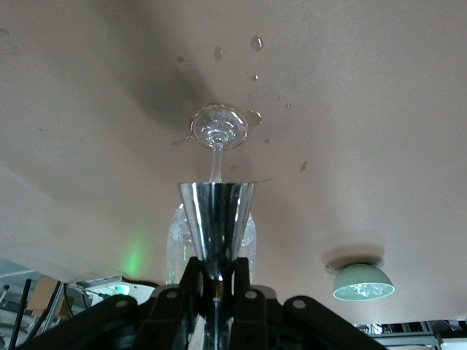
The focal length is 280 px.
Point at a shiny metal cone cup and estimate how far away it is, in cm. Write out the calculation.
Position in the image: (216, 207)
Endpoints: (214, 279), (216, 183)
Apparent size = sqrt((216 - 214)**2 + (279 - 183)**2) = 96 px
Actual size ~ 4.8 cm
Distance = focal length * actual size / apparent size = 280 * 4.8 / 96 = 14.0 cm
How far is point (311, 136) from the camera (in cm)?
34.4
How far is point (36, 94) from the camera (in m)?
0.30
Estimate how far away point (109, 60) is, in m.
0.27
